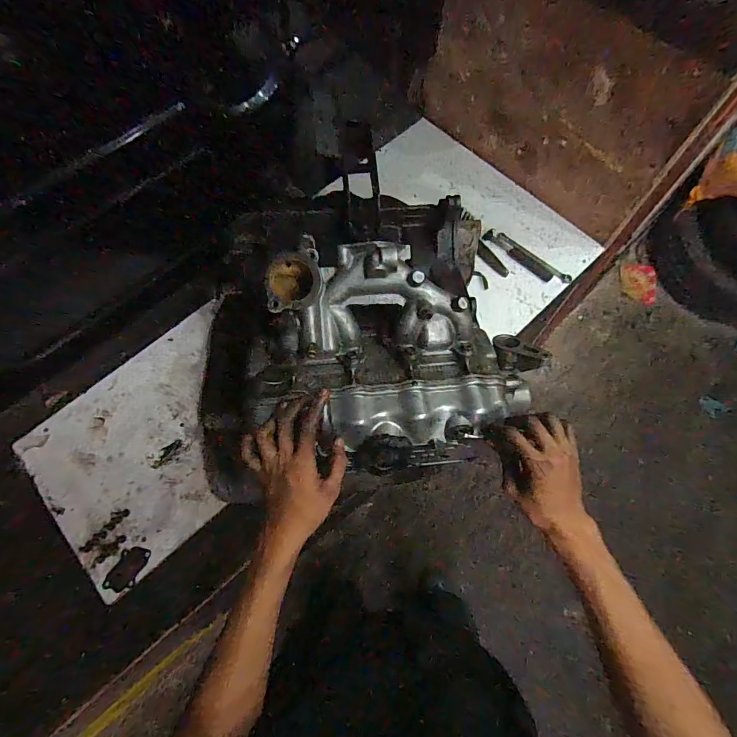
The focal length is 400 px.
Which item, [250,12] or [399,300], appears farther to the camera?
[250,12]

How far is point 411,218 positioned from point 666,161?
451 mm

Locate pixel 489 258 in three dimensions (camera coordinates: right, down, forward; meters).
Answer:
(0.260, -0.236, 0.868)

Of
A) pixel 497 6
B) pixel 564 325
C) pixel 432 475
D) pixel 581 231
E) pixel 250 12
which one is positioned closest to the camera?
pixel 432 475

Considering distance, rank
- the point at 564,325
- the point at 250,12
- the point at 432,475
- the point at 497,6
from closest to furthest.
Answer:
the point at 432,475 < the point at 250,12 < the point at 497,6 < the point at 564,325

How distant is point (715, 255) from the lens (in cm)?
137.1

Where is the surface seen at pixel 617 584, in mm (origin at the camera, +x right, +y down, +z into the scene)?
(244, 211, 395)

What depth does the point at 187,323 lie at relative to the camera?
2.685ft

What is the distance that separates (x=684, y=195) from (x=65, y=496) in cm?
190.5

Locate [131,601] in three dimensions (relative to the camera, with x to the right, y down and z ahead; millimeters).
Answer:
(-386, 378, 657)

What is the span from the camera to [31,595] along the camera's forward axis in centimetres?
65.9

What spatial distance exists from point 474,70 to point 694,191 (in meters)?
0.989

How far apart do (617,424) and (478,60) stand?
1134 mm

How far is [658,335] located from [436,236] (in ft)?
4.208

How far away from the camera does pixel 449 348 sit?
504 mm

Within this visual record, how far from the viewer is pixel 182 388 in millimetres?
775

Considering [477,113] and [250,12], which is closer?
[250,12]

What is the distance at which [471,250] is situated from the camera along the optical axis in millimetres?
845

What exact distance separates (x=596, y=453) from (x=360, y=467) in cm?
117.6

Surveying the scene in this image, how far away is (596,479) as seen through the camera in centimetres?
132.3

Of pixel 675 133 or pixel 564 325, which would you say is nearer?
pixel 675 133

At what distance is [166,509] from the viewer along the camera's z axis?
2.301ft

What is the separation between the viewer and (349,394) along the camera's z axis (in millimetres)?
475
